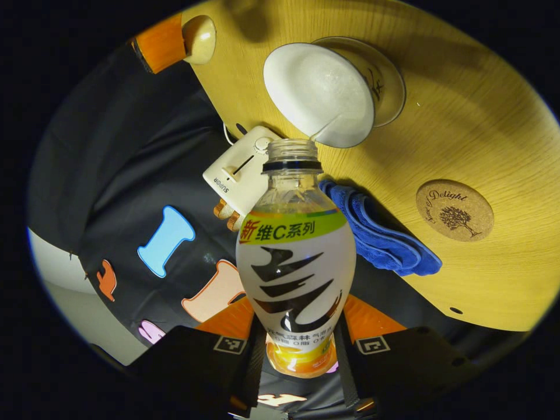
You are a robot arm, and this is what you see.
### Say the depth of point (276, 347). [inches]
4.1 in

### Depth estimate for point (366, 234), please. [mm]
325 mm

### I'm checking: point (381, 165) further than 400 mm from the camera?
No

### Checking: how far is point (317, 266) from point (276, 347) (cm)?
9.0 cm

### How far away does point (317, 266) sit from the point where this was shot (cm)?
8.4 cm

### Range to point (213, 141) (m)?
0.711 m

